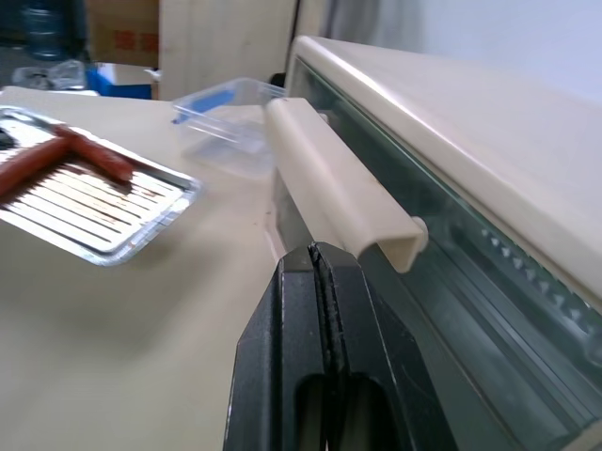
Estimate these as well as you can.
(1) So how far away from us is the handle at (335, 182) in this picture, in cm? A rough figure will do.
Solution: 14
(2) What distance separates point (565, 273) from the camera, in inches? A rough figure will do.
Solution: 4
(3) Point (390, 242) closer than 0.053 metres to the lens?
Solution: no
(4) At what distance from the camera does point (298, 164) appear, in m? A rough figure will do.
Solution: 0.16
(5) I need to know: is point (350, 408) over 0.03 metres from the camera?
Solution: yes
